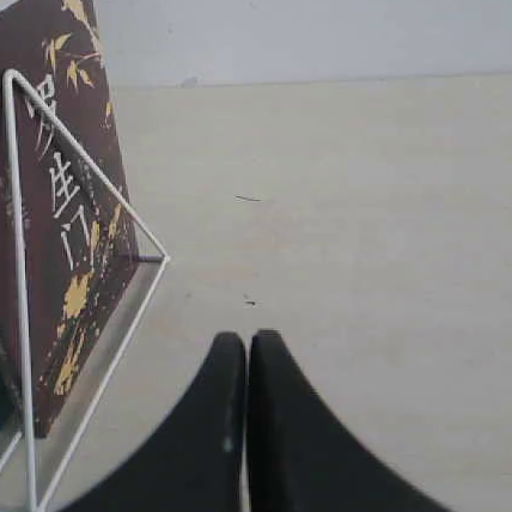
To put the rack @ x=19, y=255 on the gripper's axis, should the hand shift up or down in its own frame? Down.
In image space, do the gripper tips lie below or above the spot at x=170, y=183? Below.
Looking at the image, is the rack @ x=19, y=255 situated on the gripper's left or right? left
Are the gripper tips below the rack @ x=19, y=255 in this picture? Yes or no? Yes.
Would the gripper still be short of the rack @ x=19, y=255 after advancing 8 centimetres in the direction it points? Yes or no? Yes.
